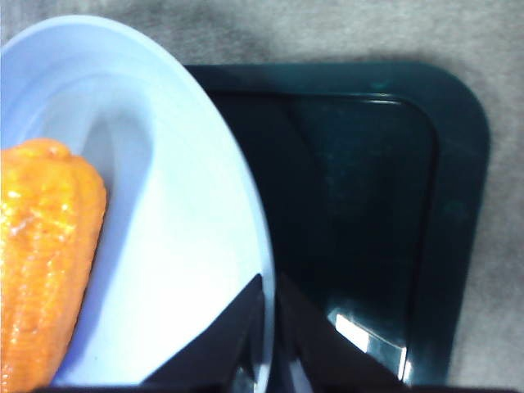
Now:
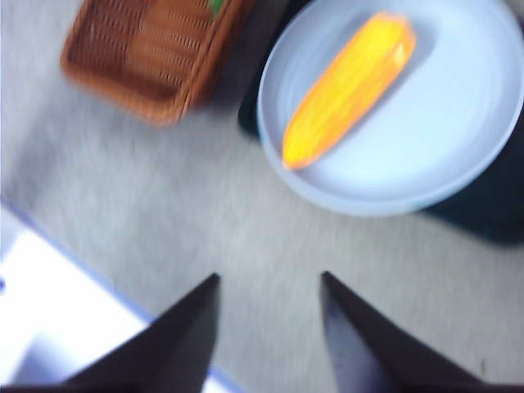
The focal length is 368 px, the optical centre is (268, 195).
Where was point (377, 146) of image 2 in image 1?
[131, 353]
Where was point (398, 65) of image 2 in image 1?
[65, 243]
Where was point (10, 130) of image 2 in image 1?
out of view
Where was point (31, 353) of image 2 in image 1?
out of view
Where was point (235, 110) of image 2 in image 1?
out of view
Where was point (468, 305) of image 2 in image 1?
out of view
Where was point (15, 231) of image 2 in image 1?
out of view
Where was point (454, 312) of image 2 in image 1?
out of view
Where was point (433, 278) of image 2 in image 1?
out of view
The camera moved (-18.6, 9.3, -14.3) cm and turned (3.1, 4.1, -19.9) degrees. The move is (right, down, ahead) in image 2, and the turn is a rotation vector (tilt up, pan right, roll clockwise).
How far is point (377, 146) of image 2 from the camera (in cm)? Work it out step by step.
In image 1: (131, 353)
Lens distortion: small
With the camera's turn undone = (131, 353) rotated by (-3.1, -4.1, 19.9) degrees = (45, 318)
Shift in x = 45 − 377 = -332 px
Pixels from centre = 45 − 268 = -223 px
Depth = (focal length × move right − pixels from centre × move ahead) ÷ shift = (368 × (-18.6) − (-223) × (-14.3)) ÷ (-332) = (-6844.8 − 3188.9) ÷ (-332) = -10033.7 ÷ (-332) = 30.2 cm
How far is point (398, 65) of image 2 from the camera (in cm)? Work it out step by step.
In image 1: (65, 243)
Lens distortion: small
With the camera's turn undone = (65, 243) rotated by (-3.1, -4.1, 19.9) degrees = (21, 185)
Shift in x = 21 − 398 = -377 px
Pixels from centre = 21 − 268 = -247 px
Depth = (focal length × move right − pixels from centre × move ahead) ÷ shift = (368 × (-18.6) − (-247) × (-14.3)) ÷ (-377) = (-6844.8 − 3532.1) ÷ (-377) = -10376.9 ÷ (-377) = 27.5 cm
